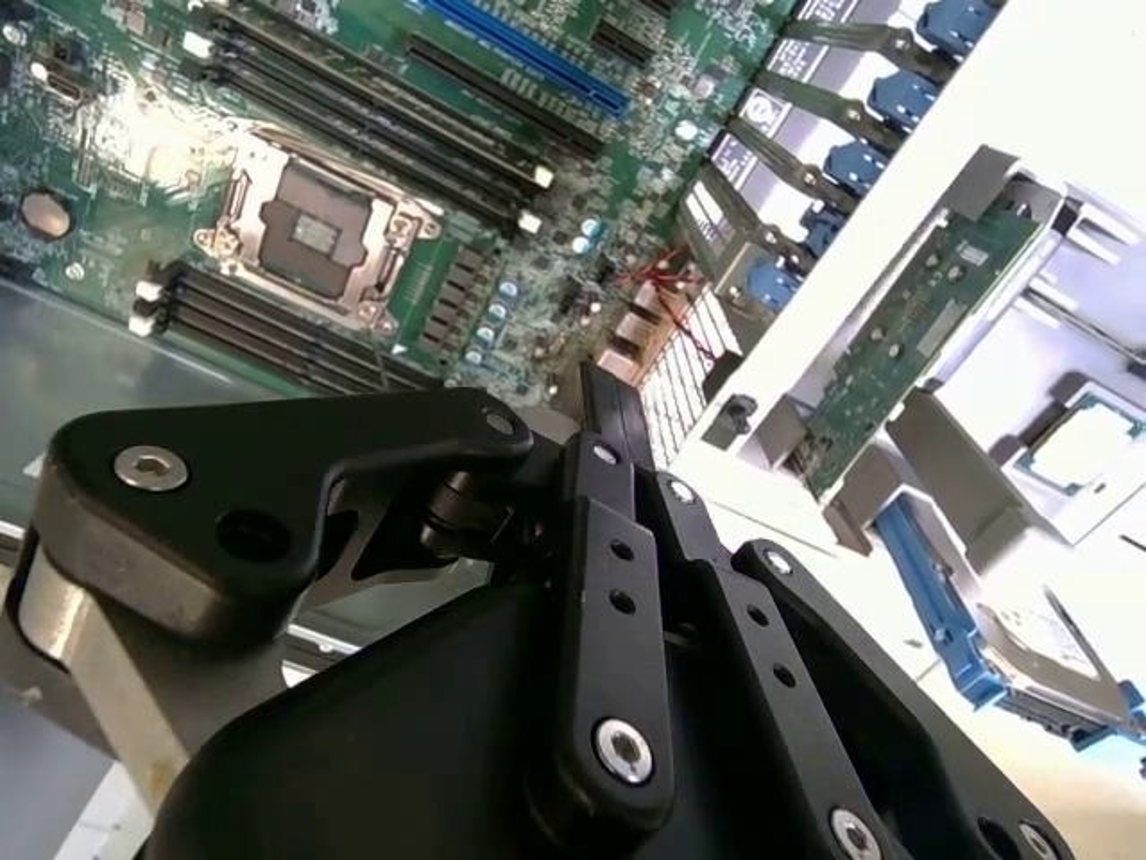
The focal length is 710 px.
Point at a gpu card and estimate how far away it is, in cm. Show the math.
Pixel: (905, 334)
Edges: (800, 459), (1004, 207)
Size in pixels = sqrt((1004 - 800)**2 + (459 - 207)**2) = 324 px
Real size ~ 14.3 cm
Depth = focal length * real size / size in pixels = 710 * 14.3 / 324 = 31.3 cm
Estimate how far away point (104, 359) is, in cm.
33.3
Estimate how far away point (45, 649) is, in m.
0.072
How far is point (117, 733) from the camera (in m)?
0.065
